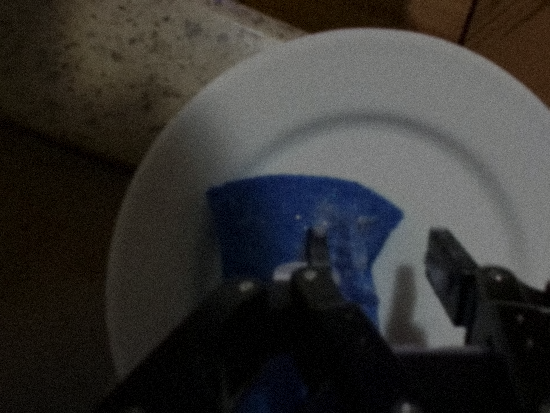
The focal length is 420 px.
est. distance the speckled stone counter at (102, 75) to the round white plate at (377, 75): 12 cm
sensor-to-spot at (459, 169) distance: 18 cm
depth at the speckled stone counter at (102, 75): 19 cm
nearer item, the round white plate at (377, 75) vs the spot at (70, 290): the round white plate at (377, 75)
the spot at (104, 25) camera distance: 19 cm
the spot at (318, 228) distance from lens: 16 cm
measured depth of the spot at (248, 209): 17 cm
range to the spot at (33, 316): 33 cm
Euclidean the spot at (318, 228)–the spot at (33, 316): 27 cm
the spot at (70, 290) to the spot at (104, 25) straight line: 22 cm
